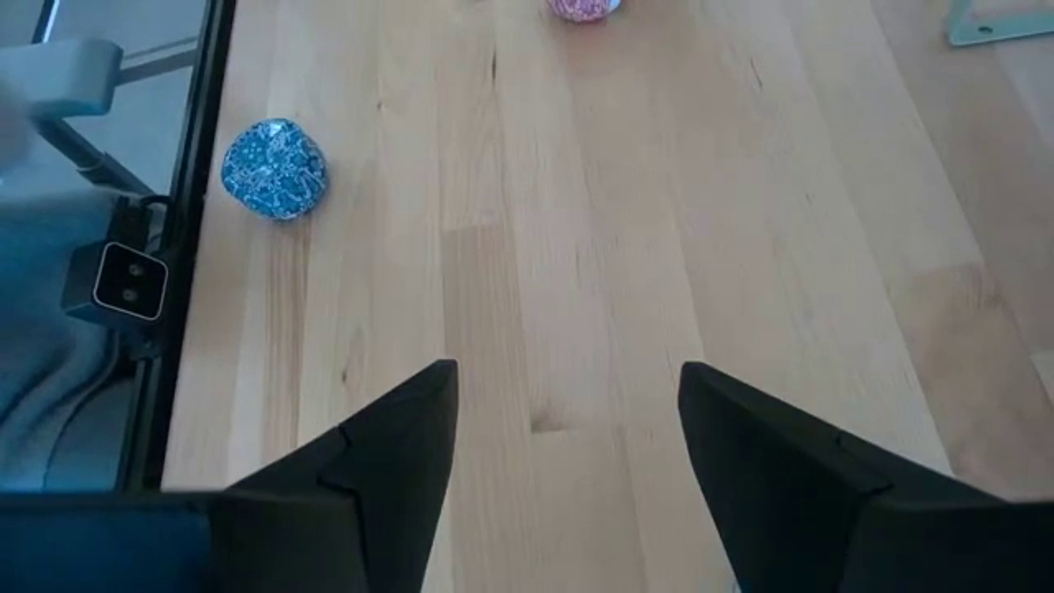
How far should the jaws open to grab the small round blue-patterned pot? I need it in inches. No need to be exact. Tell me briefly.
Close to 3 in.
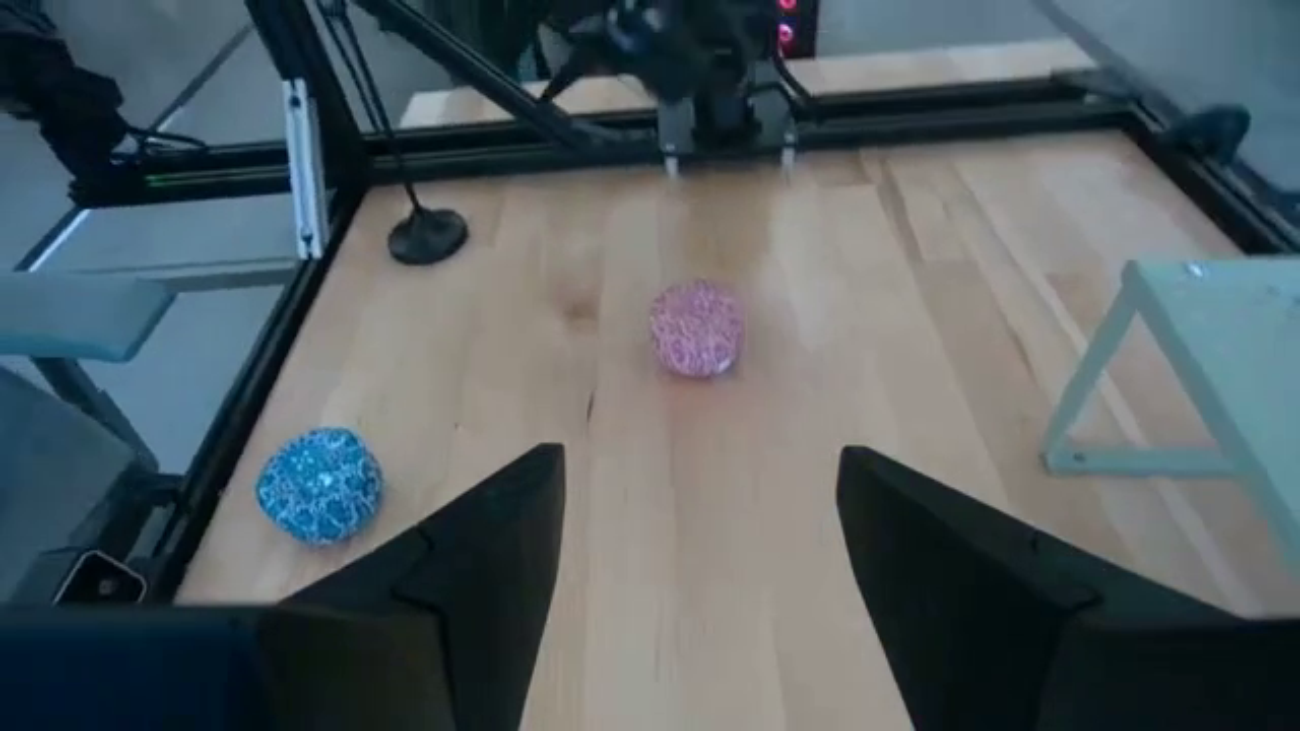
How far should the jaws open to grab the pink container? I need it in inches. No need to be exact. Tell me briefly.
Close to 2 in.
